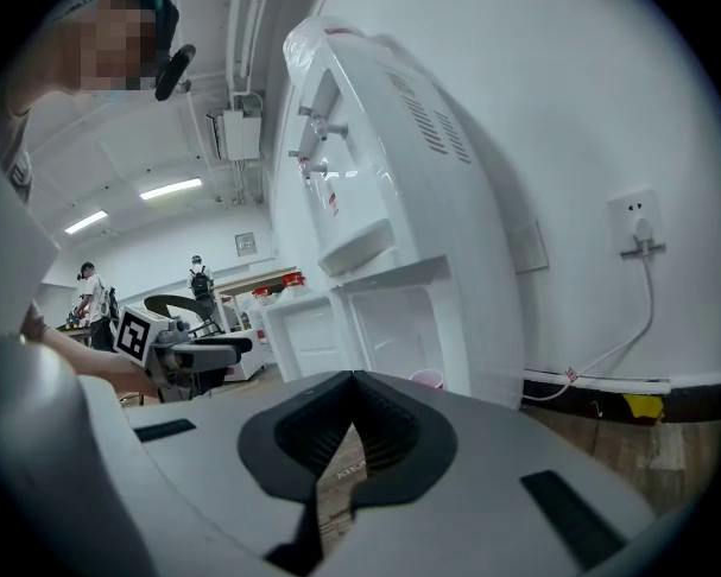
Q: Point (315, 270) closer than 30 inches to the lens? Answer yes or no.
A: no
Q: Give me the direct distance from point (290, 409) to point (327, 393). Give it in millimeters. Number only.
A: 23
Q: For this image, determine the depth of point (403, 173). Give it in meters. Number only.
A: 0.164
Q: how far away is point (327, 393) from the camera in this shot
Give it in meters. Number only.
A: 0.082
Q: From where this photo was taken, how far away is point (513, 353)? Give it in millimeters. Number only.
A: 270
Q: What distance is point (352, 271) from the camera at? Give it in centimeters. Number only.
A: 27.7
